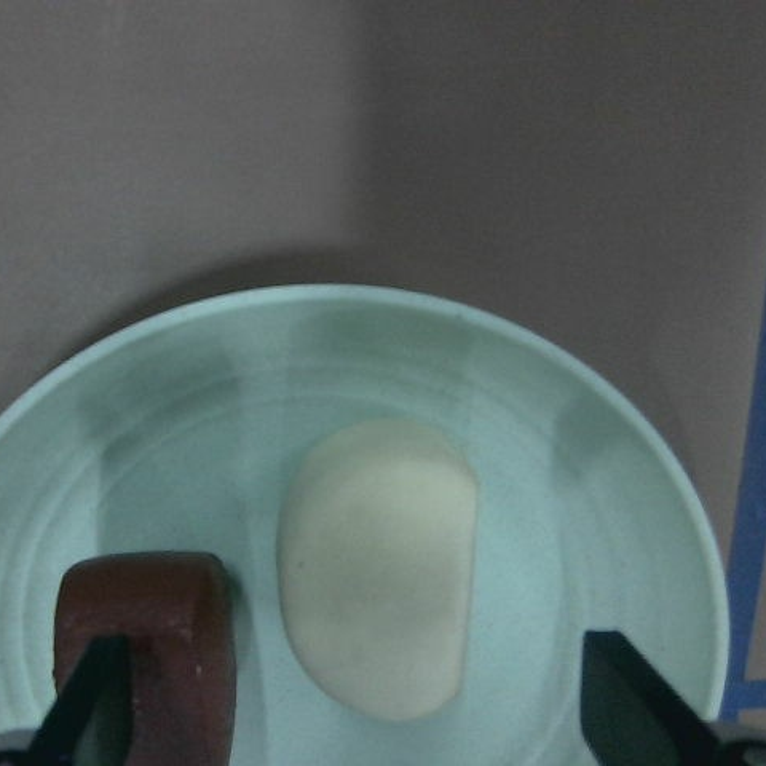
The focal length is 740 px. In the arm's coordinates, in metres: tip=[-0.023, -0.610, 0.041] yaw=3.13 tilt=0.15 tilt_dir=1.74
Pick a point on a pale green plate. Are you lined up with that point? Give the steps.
Pale green plate: at (163, 439)
Going straight down, the gripper lands at: (350, 650)
Error right in the picture ≈ -0.043 m
Error up in the picture ≈ 0.038 m
Picture right, in the arm's axes = (cos(yaw), sin(yaw)) = (cos(3.13), sin(3.13)) = (-1.000, 0.012)
Picture up, in the arm's axes = (-sin(yaw), cos(yaw)) = (-0.012, -1.000)
Move = error right × picture right + error up × picture up = -0.043 × (-1.000, 0.012) + 0.038 × (-0.012, -1.000) = (0.043, -0.039) m
Goal = tip + move = (-0.023, -0.610) + (0.043, -0.039) = (0.020, -0.649) m
Length of the move = √(0.043² + (-0.039)²) = 0.058 m
Lined up (within 0.02 m)? 0.058 ≥ 0.02, so no
